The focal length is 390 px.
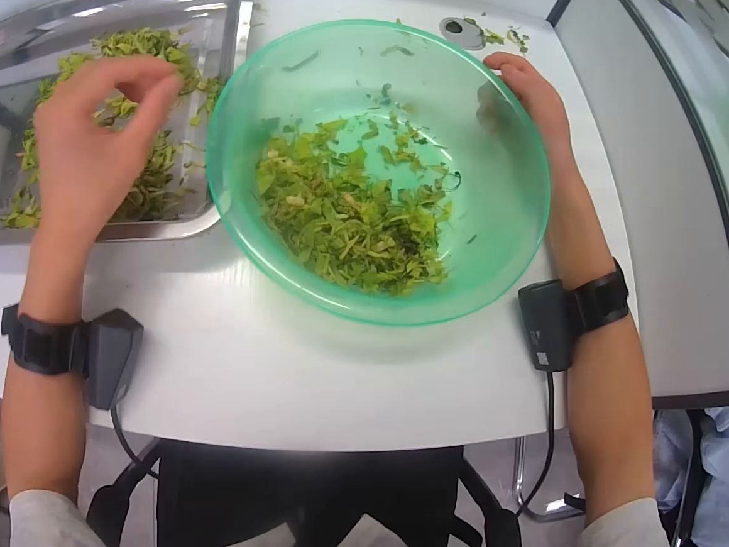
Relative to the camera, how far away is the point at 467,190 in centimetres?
31.6

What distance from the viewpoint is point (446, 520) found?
520 mm

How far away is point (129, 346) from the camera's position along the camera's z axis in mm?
206

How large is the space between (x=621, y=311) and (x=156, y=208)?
1.234ft

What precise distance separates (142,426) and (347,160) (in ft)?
0.91

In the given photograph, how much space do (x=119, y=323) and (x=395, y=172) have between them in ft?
0.79

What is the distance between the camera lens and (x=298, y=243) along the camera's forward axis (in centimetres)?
26.4

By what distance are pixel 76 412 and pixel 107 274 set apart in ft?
0.37

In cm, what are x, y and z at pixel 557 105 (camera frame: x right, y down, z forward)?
(16.4, -13.1, 26.6)

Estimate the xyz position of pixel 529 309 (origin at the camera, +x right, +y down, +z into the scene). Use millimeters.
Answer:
(127, 28, 277)

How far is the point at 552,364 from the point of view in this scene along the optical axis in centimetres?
27.0

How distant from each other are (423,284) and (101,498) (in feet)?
1.38

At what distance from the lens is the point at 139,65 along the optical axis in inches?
6.47

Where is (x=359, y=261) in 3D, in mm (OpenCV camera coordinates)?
(-4, -9, 272)

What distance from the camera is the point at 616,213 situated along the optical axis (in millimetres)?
350

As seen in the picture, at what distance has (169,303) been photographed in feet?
0.86

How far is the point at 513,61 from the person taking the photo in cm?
26.5

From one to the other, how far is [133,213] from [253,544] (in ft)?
1.33
